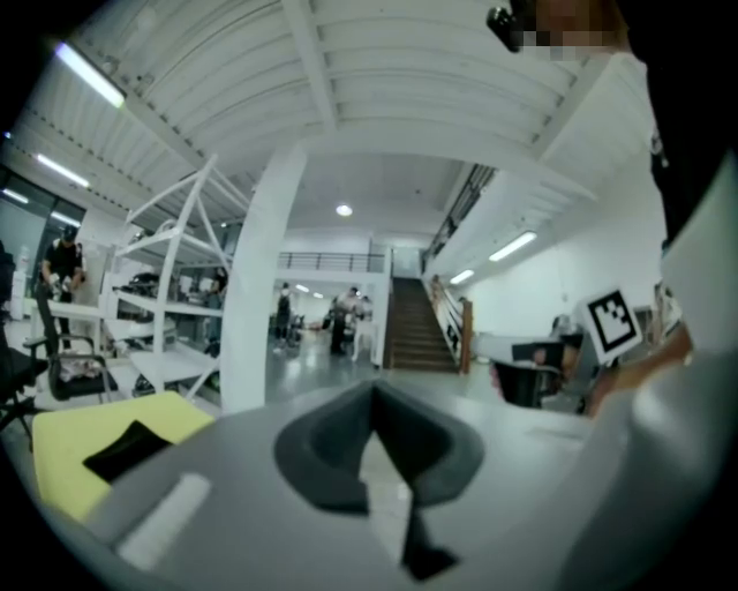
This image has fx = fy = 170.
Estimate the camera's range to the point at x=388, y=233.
744.5 centimetres
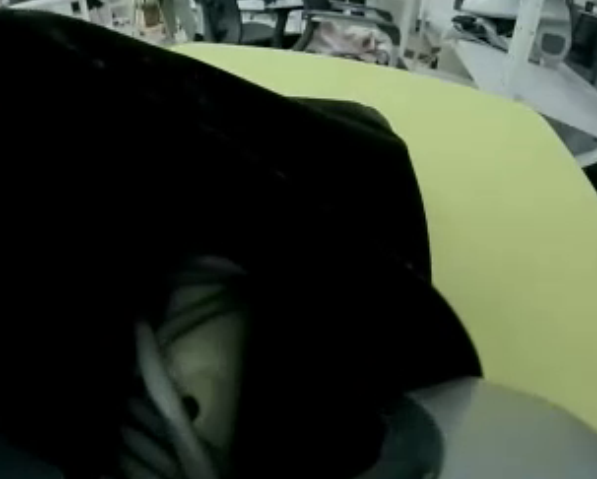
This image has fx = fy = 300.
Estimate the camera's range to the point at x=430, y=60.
262.8 centimetres
